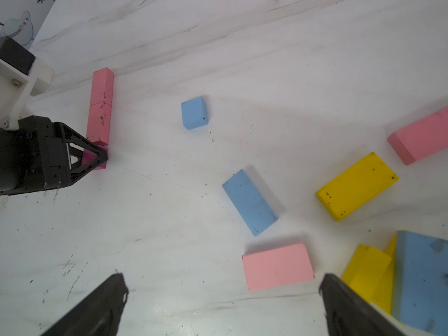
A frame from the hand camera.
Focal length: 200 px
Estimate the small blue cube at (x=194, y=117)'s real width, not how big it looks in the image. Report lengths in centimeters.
Width-wise, the small blue cube at (x=194, y=117) comes in at 3.2 centimeters.
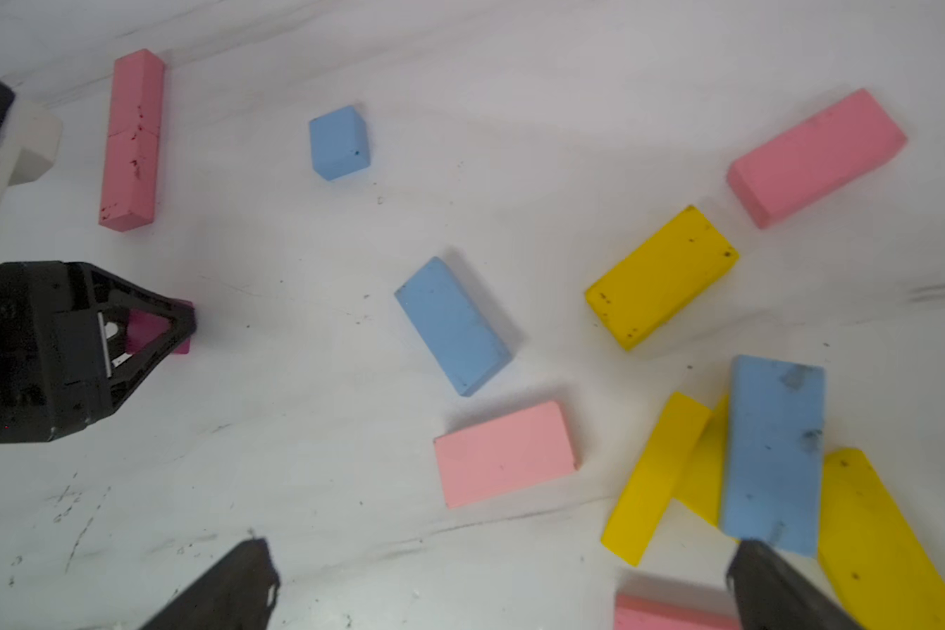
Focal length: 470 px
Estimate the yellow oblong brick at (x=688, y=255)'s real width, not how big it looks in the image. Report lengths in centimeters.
Width-wise, the yellow oblong brick at (x=688, y=255) comes in at 3.1 centimeters.
